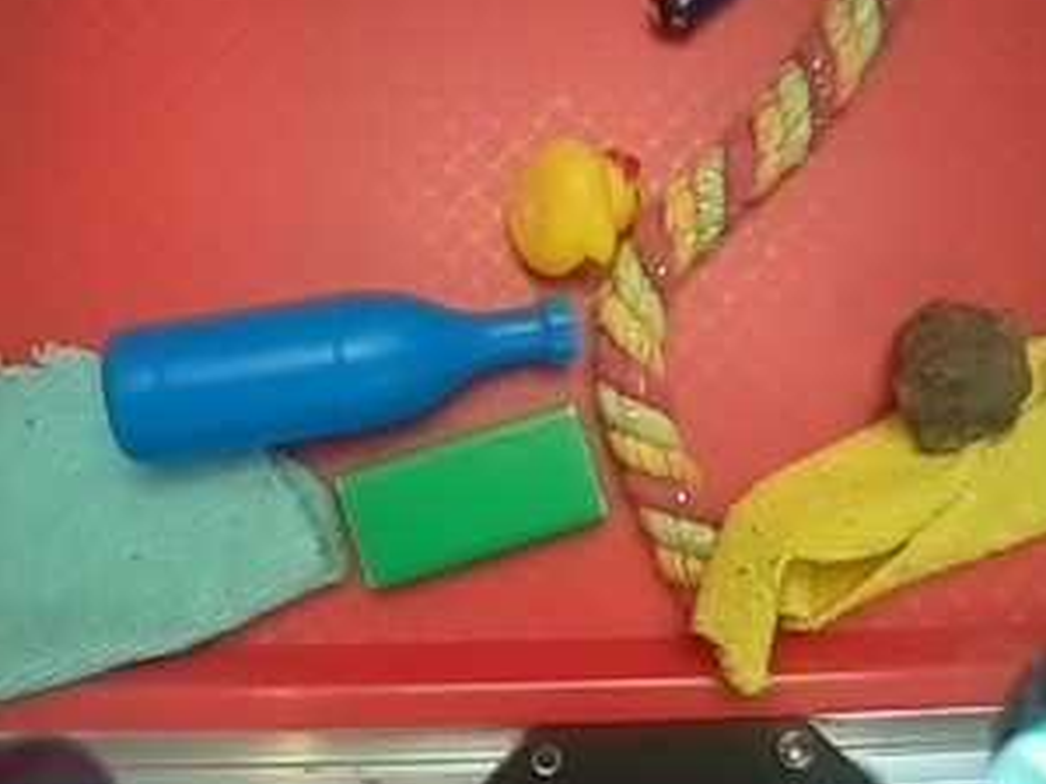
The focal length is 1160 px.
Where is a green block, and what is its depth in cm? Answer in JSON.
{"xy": [470, 502], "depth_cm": 28.0}
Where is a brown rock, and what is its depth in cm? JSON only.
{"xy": [956, 365], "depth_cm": 28.2}
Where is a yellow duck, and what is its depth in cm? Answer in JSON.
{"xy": [561, 204], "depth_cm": 27.9}
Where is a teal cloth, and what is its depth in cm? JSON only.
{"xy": [82, 551], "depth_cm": 28.1}
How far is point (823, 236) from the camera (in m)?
0.300
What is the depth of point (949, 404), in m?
0.282
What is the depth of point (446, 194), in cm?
29.8
